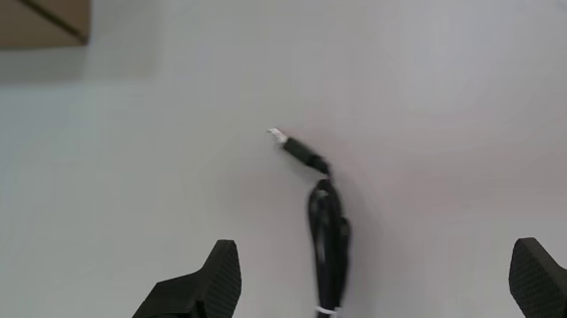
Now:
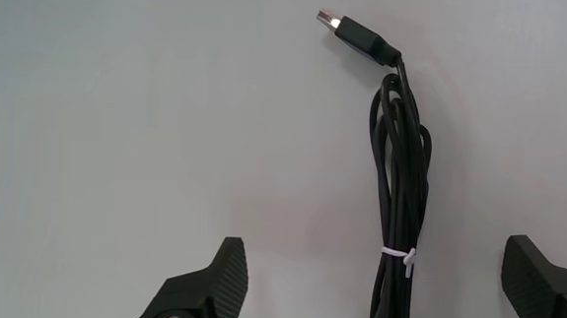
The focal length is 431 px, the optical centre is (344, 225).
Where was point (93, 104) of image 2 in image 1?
[86, 218]
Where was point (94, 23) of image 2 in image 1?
[88, 154]
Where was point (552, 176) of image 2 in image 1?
[437, 277]
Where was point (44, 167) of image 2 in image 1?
[41, 269]
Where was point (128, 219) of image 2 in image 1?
[117, 311]
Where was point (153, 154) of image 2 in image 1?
[139, 259]
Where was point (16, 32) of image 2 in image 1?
[18, 158]
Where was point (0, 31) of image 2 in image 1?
[3, 157]
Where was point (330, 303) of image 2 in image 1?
out of view
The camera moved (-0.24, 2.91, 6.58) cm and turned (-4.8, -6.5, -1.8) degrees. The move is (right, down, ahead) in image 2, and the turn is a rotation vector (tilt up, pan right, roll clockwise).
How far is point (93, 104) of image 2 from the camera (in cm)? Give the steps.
In image 1: (86, 218)
Lens distortion: small
Without the rotation = (86, 218) rotated by (4.8, 6.5, 1.8) degrees = (148, 176)
Disparity in y = 176 - 104 = 72 px
Pixels from centre = 176 - 225 = -49 px
Depth = (focal length × move down - pixels from centre × move ahead) / disparity = (431 × 2.91 - (-49) × 6.58) / 72 = (1254.21 - (-322.42)) / 72 = 1576.63 / 72 = 21.9 cm
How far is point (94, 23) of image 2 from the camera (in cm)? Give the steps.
In image 1: (88, 154)
Lens distortion: small
Without the rotation = (88, 154) rotated by (4.8, 6.5, 1.8) degrees = (149, 115)
Disparity in y = 115 - 23 = 92 px
Pixels from centre = 115 - 225 = -110 px
Depth = (focal length × move down - pixels from centre × move ahead) / disparity = (431 × 2.91 - (-110) × 6.58) / 92 = (1254.21 - (-723.8)) / 92 = 1978.01 / 92 = 21.5 cm
